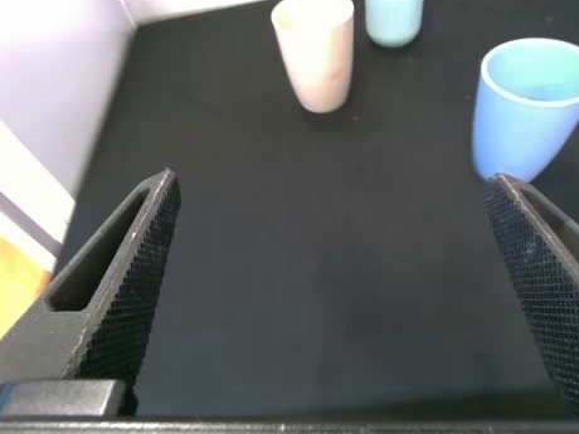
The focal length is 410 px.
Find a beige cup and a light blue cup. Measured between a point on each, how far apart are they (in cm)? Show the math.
Beige cup: at (316, 48), depth ≈ 38.5 cm
Light blue cup: at (535, 105), depth ≈ 27.3 cm
Gap in the image plane ≈ 16.4 cm
Depth gap = 38.5 − 27.3 = 11.2 cm
Straight-line distance = √(gap in the image plane² + depth gap²) = √(16.4² + 11.2²) = 19.9 cm
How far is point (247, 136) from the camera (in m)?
0.447
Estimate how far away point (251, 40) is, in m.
0.575
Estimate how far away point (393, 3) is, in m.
0.449
